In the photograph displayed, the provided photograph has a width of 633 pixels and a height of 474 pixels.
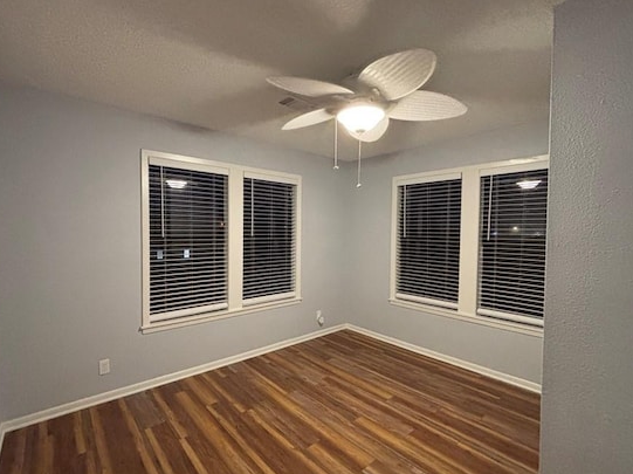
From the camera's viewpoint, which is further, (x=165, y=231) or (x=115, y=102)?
(x=165, y=231)

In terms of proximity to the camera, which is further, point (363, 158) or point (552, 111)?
point (363, 158)

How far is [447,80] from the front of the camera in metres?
2.12

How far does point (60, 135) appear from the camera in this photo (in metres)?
2.27

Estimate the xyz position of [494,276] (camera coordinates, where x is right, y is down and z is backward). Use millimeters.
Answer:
(1815, 413, -3233)

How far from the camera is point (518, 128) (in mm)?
3019

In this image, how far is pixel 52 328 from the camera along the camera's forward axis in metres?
2.24

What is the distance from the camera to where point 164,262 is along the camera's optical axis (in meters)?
2.88

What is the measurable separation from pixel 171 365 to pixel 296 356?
1351mm

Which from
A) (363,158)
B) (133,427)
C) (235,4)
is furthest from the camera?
(363,158)

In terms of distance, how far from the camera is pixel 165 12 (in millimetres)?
1439

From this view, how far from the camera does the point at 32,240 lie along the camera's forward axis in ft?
7.06

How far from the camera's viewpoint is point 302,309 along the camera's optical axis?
404 cm

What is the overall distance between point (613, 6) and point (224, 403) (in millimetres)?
3294

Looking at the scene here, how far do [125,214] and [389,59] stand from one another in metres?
2.39

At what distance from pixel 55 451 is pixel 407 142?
4038mm

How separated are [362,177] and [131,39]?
3.20 metres

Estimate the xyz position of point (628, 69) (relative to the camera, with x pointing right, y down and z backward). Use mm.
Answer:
(1205, -646, -1259)

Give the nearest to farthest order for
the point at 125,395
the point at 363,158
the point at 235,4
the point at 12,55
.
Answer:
the point at 235,4
the point at 12,55
the point at 125,395
the point at 363,158

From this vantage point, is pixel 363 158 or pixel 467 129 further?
pixel 363 158

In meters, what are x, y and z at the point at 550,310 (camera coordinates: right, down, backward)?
(1.06, 0.34, -1.44)

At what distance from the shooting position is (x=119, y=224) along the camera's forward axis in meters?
2.57

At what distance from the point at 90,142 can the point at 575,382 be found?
11.2ft
